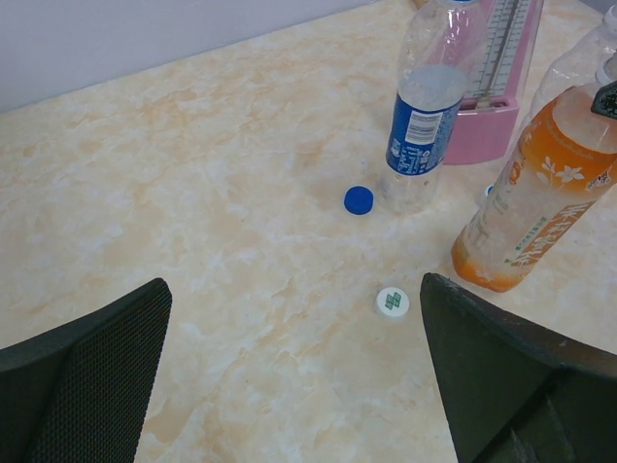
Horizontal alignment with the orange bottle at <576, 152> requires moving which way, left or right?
right
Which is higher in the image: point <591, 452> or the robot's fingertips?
the robot's fingertips
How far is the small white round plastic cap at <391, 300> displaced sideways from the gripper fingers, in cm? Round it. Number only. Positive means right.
+9
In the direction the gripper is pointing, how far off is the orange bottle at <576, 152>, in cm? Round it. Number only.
11
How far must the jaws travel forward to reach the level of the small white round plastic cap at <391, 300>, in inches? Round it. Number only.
5
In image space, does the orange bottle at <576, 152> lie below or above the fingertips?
above
